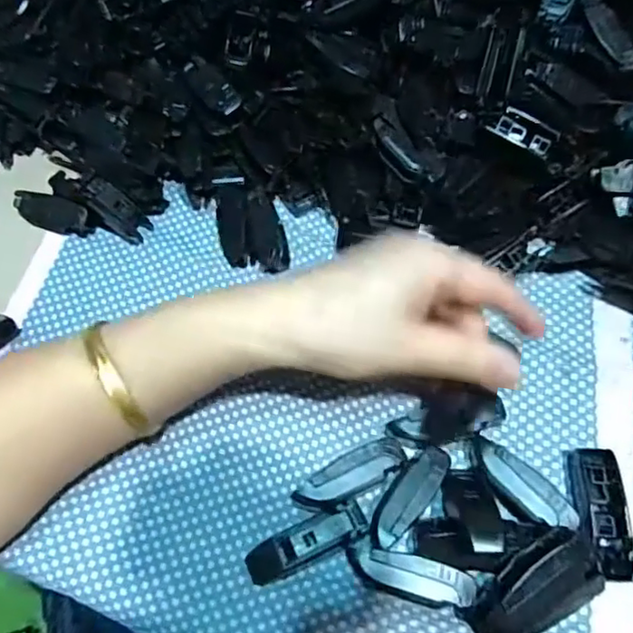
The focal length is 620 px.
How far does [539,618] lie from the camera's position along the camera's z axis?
0.260 metres

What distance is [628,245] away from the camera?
33.1 cm

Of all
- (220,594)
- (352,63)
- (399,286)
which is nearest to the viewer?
(399,286)

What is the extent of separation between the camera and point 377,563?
0.274 m

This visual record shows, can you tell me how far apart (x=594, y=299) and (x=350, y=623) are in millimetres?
208

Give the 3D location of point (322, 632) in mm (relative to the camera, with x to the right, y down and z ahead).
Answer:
(2, 134, 271)

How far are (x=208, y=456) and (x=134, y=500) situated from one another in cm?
4.1

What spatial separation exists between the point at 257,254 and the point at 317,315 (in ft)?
0.397

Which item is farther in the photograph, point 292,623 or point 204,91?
point 204,91

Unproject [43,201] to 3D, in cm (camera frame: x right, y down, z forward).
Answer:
(-16.7, -7.1, 37.1)

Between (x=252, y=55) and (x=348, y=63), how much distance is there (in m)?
0.054

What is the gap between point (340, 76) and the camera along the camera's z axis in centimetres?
34.7

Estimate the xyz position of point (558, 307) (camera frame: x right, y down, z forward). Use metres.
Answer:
(0.130, -0.005, 0.343)

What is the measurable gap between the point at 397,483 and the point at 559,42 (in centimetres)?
24.9

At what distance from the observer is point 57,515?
0.977ft

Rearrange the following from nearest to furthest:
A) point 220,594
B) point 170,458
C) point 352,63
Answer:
point 220,594 < point 170,458 < point 352,63

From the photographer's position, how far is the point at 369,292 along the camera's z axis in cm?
24.7

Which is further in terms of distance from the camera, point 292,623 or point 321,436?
point 321,436

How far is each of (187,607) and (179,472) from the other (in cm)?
6.0

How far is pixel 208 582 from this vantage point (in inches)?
11.14

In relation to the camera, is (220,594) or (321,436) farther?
(321,436)

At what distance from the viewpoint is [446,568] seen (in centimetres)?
27.2

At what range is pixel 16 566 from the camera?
0.292 meters
